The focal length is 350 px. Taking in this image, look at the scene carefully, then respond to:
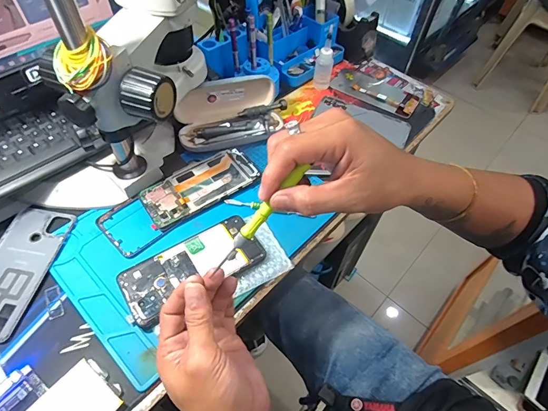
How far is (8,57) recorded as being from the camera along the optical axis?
41.4 cm

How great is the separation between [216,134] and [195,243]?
0.18 m

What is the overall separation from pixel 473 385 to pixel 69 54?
2.830 ft

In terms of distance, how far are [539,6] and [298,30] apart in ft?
5.31

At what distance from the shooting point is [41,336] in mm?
374

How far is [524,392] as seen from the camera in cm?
69.8

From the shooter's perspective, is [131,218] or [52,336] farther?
[131,218]

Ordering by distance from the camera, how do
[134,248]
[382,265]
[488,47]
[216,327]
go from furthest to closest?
[488,47]
[382,265]
[134,248]
[216,327]

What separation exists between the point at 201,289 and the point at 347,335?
32.9 cm

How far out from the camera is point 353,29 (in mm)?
666

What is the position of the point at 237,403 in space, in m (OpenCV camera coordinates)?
(-0.028, 0.151, 0.269)

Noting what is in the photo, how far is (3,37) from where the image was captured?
1.314ft

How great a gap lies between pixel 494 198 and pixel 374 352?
29.1cm

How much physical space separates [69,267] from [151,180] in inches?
5.80

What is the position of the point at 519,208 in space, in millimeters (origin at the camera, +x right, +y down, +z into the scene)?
(239, 3, 343)

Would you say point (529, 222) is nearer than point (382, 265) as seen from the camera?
Yes

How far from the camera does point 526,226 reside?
34.8cm

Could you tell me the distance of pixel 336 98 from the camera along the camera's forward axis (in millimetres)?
630

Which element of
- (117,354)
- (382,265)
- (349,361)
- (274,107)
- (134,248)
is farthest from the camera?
(382,265)

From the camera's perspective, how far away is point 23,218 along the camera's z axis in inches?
17.82

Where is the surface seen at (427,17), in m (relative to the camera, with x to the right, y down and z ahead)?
(0.742, -0.914, 1.707)

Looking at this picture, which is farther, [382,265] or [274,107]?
[382,265]

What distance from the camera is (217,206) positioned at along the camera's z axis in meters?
0.47
